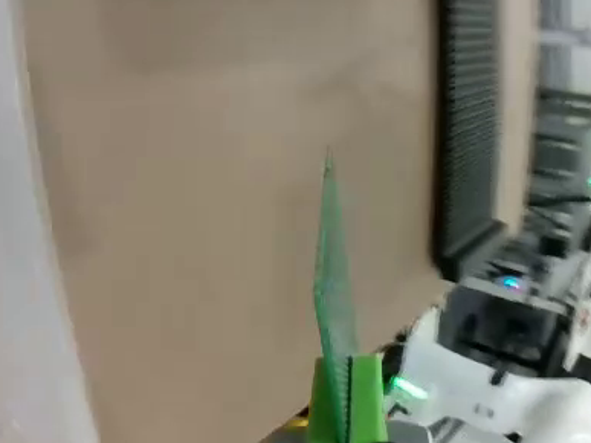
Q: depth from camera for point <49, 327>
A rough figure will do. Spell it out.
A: two hundred twenty-six millimetres
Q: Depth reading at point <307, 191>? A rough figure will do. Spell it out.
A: five hundred nine millimetres
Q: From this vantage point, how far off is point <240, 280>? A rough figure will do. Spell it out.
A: four hundred sixty-four millimetres
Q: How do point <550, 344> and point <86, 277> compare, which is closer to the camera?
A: point <86, 277>
